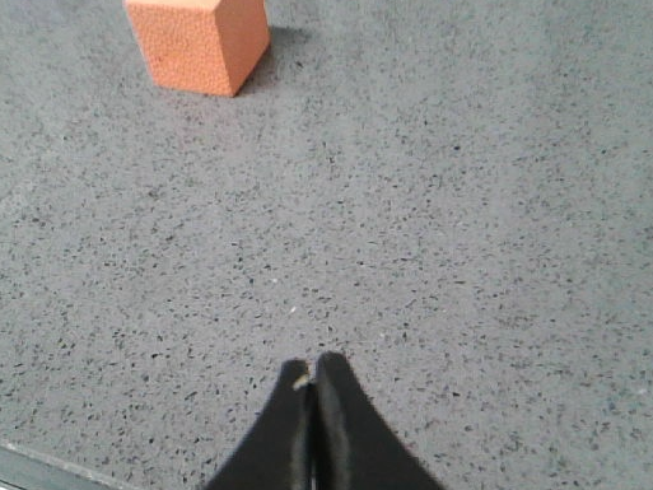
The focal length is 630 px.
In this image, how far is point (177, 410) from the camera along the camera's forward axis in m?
0.26

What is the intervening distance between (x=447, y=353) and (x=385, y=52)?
22.0cm

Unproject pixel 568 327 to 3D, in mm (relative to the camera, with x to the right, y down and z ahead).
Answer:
(102, 35, 269)

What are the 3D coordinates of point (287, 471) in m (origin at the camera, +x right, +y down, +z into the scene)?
(-0.005, 0.028, 0.077)

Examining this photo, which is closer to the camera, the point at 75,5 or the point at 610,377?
the point at 610,377

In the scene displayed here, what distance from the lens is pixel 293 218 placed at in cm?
32.3

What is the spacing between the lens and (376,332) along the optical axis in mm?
276

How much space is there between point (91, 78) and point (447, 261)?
0.28 metres

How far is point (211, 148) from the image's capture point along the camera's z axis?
364mm

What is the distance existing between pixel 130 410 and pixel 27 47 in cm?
31.4

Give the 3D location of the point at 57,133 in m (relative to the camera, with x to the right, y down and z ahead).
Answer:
(-0.167, -0.069, 0.386)

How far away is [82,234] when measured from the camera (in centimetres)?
33.0

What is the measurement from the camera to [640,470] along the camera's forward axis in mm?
231

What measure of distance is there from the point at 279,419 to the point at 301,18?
1.305 ft

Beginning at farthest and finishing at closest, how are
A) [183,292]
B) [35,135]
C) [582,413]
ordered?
[35,135] → [183,292] → [582,413]

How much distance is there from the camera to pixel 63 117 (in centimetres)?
39.6

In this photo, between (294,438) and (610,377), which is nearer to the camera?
(294,438)

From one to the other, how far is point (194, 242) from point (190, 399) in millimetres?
86

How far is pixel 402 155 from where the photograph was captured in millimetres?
344

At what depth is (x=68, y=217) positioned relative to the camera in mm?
339

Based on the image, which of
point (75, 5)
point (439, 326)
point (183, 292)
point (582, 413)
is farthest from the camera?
point (75, 5)

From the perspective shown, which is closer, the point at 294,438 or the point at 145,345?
the point at 294,438

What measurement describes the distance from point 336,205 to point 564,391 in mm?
139
